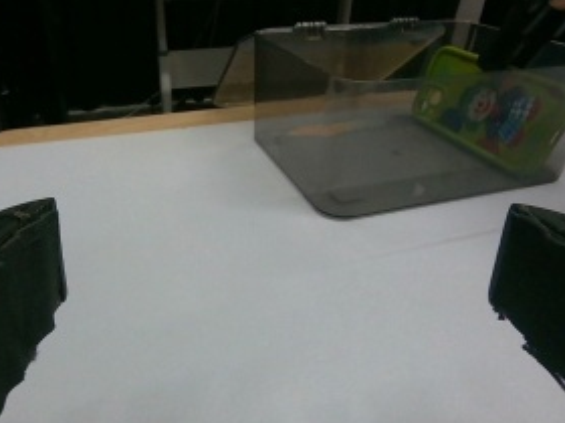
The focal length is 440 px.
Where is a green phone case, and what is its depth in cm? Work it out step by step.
Pixel: (505, 111)
Edges: (477, 154), (509, 71)
Apparent size = sqrt((509 - 477)**2 + (154 - 71)**2) = 89 px
True size ~ 5.8 cm
Distance = focal length * true size / apparent size = 440 * 5.8 / 89 = 28.7 cm
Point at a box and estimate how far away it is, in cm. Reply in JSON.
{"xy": [394, 129], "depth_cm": 27.8}
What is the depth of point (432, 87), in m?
0.270
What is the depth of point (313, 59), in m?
0.419
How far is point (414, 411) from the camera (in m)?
0.185
